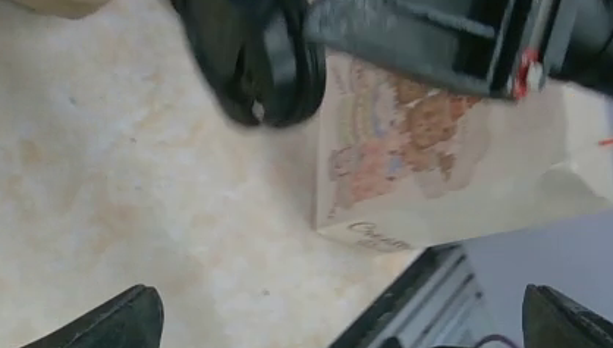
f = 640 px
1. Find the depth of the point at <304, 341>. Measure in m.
About 0.607 meters
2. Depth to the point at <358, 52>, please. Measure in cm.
About 25.0 centimeters
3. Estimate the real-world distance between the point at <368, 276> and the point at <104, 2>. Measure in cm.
About 40.3 centimeters
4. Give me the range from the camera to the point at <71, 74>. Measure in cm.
About 50.5 centimeters
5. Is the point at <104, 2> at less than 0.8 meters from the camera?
Yes
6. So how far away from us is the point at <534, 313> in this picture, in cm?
About 13.4 centimeters
